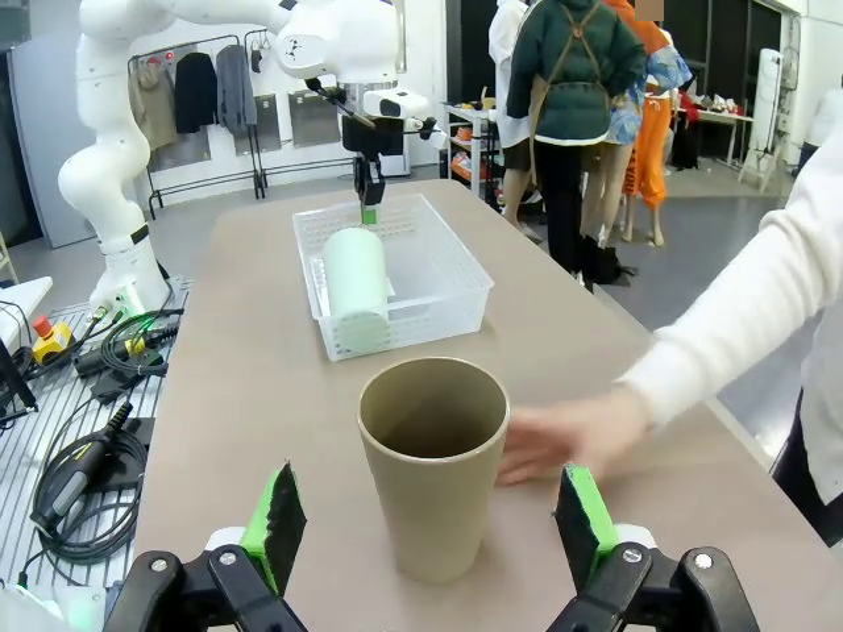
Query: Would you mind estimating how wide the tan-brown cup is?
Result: 73 millimetres
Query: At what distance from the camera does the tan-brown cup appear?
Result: 230 millimetres
